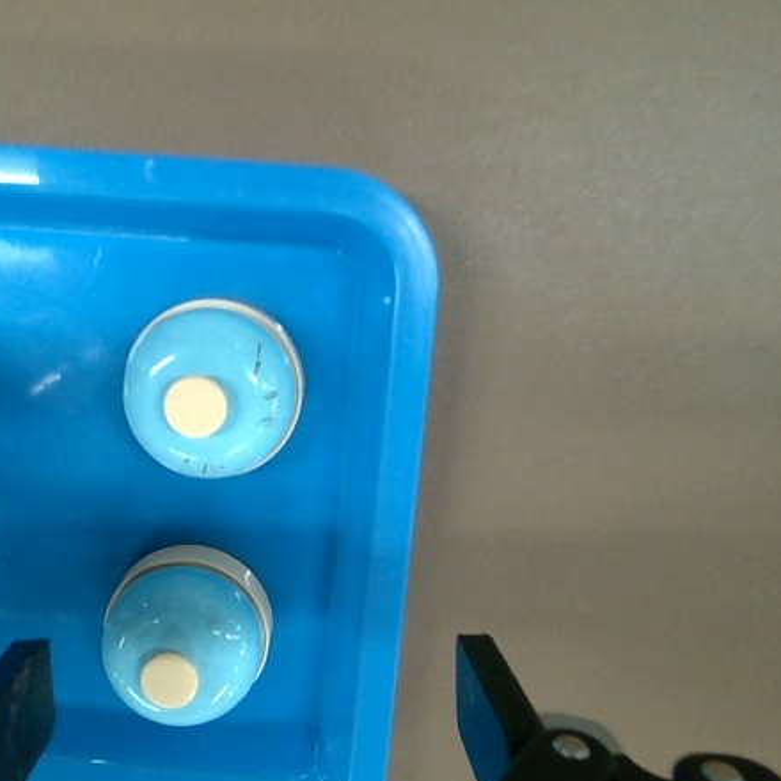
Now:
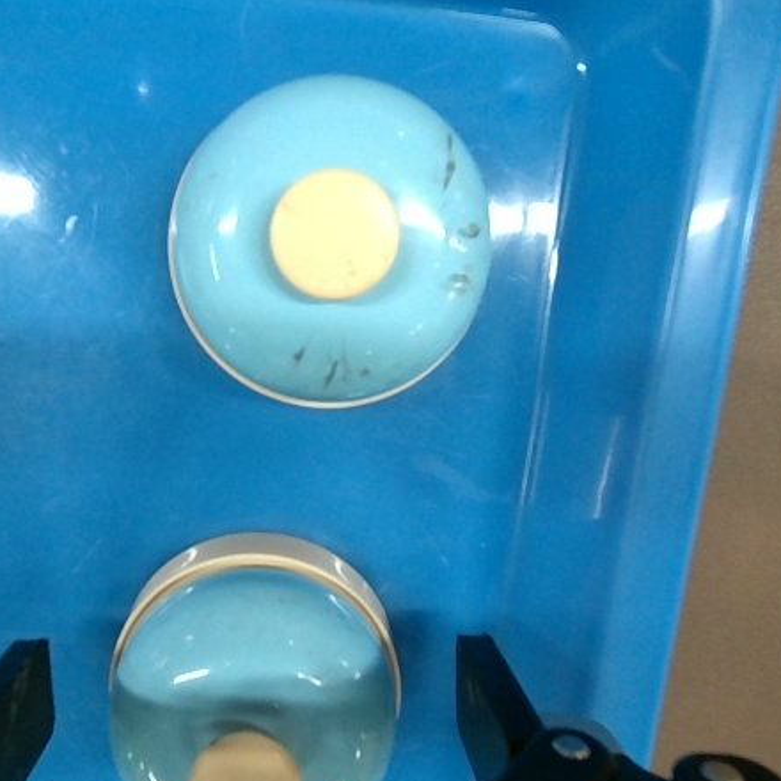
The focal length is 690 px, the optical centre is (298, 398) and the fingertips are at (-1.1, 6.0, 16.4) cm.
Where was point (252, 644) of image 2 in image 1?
[175, 608]
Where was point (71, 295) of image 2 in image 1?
[75, 412]
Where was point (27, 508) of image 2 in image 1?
[54, 533]
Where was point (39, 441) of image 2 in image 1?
[60, 495]
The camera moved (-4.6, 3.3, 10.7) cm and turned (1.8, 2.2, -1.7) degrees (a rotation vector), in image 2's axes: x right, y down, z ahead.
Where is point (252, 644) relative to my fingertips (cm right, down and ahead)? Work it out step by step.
Match in image 1: (175, 608)
Lens distortion: small
Without the rotation = (175, 608) rotated by (-1.8, -2.2, 1.7) degrees = (139, 629)
Parallax in x = 139 - 252 = -113 px
Pixels from centre = 139 - 298 = -159 px
Depth = (focal length * move right - pixels from centre * move ahead) / parallax = (690 * (-4.6) - (-159) * 10.7) / (-113) = (-3174 - (-1701.3)) / (-113) = -1472.7 / (-113) = 13.0 cm
Right of the camera = (x - centre x) * depth / focal length = (252 - 298) * 13.0 / 690 = -0.9 cm
Down from the camera = (y - centre y) * depth / focal length = (644 - 398) * 13.0 / 690 = 4.6 cm
Offset = (right, down, depth) - fingertips = (-0.9, 4.6, 13.0) - (-1.1, 6.0, 16.4) = (0.2, -1.4, -3.4) cm
Between the fingers? maybe
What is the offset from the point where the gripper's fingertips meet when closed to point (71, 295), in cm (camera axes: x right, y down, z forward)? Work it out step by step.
Match in image 1: (75, 412)
Lens distortion: small
Without the rotation = (75, 412) rotated by (-1.8, -2.2, 1.7) degrees = (44, 427)
Parallax in y = 427 - 295 = 132 px
Pixels from centre = 427 - 398 = 29 px
Depth = (focal length * move down - pixels from centre * move ahead) / parallax = (690 * 3.3 - 29 * 10.7) / 132 = (2277 - 310.3) / 132 = 1966.7 / 132 = 14.9 cm
Right of the camera = (x - centre x) * depth / focal length = (71 - 298) * 14.9 / 690 = -4.9 cm
Down from the camera = (y - centre y) * depth / focal length = (295 - 398) * 14.9 / 690 = -2.2 cm
Offset = (right, down, depth) - fingertips = (-4.9, -2.2, 14.9) - (-1.1, 6.0, 16.4) = (-3.8, -8.2, -1.5) cm
Between the fingers? no
